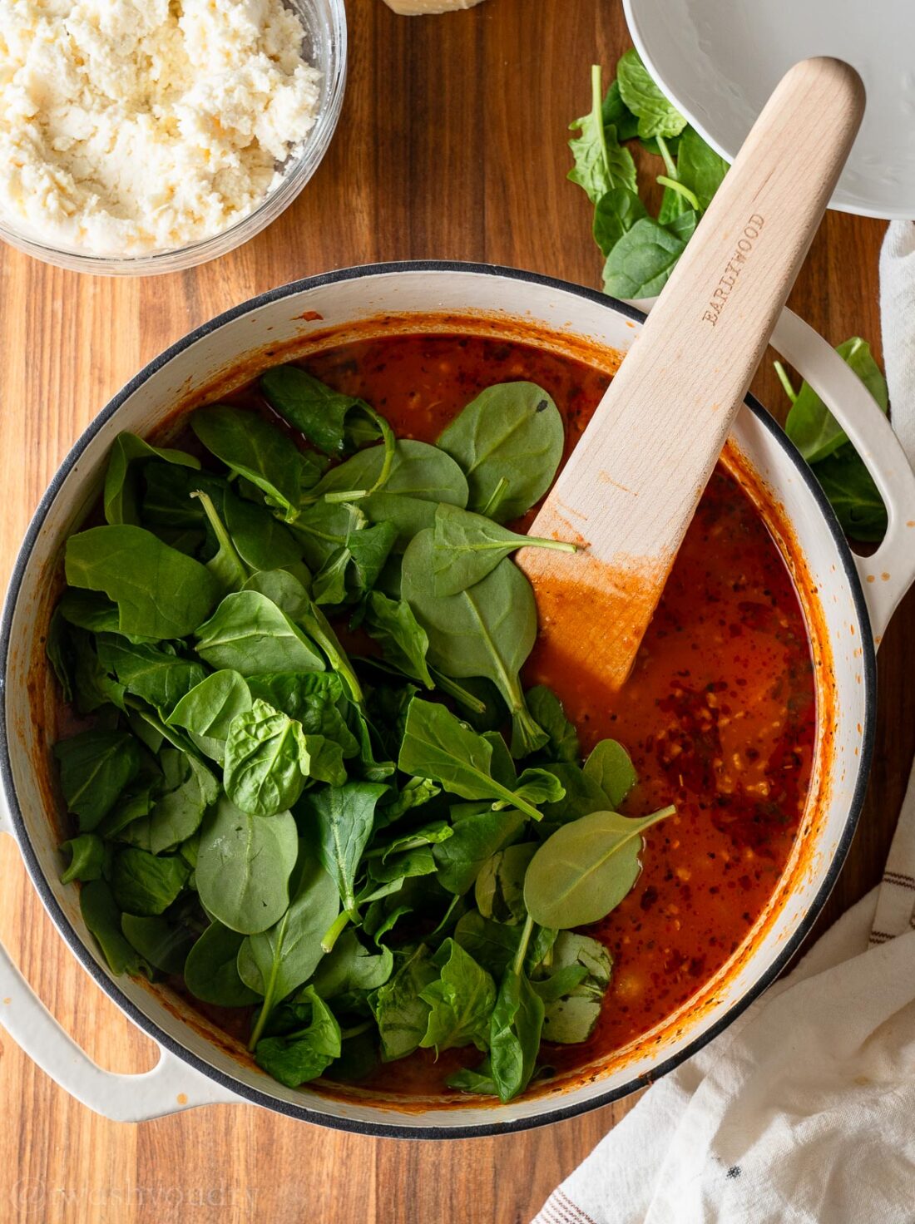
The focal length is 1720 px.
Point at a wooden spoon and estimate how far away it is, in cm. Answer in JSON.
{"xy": [689, 377], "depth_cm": 58.7}
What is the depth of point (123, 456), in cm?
60.8
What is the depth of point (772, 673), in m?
0.651
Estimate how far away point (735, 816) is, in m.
0.648
